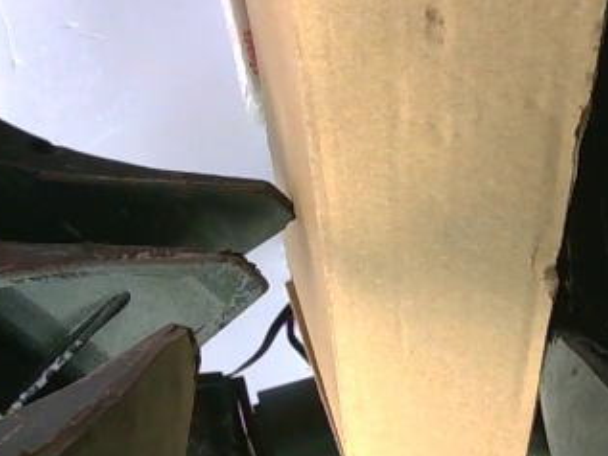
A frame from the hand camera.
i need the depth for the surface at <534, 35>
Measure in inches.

Its depth is about 3.9in.

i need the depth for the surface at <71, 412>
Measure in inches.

Its depth is about 4.0in.

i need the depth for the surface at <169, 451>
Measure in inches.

Its depth is about 5.1in.

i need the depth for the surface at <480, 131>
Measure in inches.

Its depth is about 4.5in.

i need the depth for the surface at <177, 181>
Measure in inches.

Its depth is about 8.7in.

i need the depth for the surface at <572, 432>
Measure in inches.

Its depth is about 4.7in.

